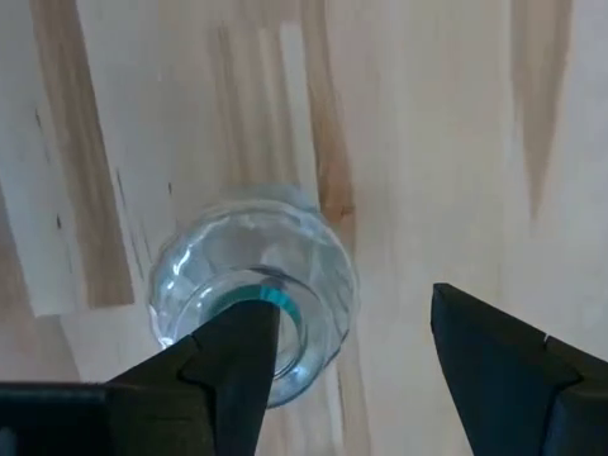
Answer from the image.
**farther from camera: the point at (34, 132) or the point at (462, 294)?**
The point at (34, 132).

**Depth of the point at (560, 103) from the viewer?**
Maybe 0.177 meters.

**How far back from the lens is the point at (454, 380)?**
The point at (454, 380) sits about 0.090 meters away.

**What's the camera depth reading for the point at (471, 170)?**
0.180 meters from the camera.

**what is distance of the point at (72, 294) to the camera**
I'd estimate 0.177 meters.

**please estimate depth for the point at (41, 226)**
0.170 meters.

**How much is the distance from the point at (454, 380) to the point at (462, 294)?**
0.020 meters or so.

**If you stretched a string from the point at (560, 103) straight to the point at (72, 294), how long would it be?**
approx 0.228 meters

